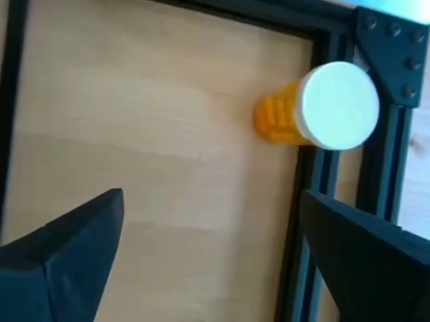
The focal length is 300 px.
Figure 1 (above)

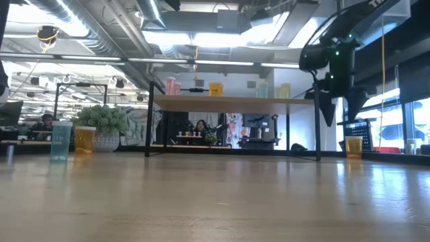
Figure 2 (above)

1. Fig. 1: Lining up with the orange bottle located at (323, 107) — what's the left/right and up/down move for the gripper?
right: 0.060 m; up: 0.026 m
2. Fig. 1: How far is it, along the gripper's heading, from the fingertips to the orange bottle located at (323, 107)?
0.051 m
